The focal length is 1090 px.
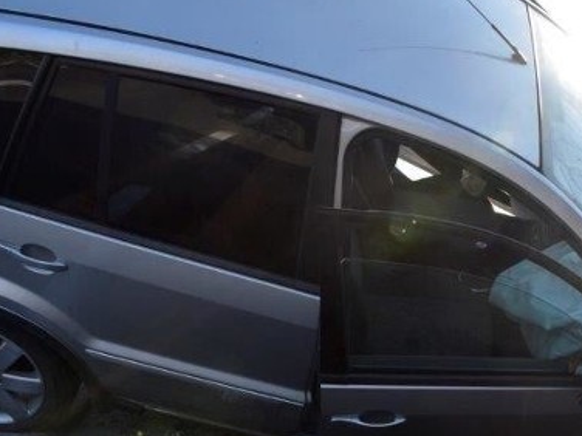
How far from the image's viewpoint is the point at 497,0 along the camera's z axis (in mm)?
4864

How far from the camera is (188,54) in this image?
426 cm

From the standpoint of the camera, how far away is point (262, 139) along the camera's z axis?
13.8 ft

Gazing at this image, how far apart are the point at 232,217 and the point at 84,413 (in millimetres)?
1612

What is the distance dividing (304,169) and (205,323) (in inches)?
29.0

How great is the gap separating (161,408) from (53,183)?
103 centimetres

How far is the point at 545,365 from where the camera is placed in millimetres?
3868

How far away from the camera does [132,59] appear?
4.32 m

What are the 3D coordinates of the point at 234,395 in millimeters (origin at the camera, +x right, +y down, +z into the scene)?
(-226, 711, 4370)

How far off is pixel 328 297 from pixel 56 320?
1.35 meters

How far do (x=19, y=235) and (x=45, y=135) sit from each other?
421 mm

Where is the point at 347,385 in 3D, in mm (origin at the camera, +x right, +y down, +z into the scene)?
(199, 592, 3830)

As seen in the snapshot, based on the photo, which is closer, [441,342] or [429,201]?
[441,342]

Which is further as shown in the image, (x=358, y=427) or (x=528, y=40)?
(x=528, y=40)

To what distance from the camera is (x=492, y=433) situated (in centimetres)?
395

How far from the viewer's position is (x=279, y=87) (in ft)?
13.5

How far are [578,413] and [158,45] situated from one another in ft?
6.92

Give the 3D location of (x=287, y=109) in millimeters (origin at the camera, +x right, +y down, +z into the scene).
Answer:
(-13, -407, 4123)

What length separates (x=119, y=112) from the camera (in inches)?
173

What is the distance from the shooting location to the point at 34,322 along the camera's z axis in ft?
14.9

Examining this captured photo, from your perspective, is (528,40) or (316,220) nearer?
(316,220)
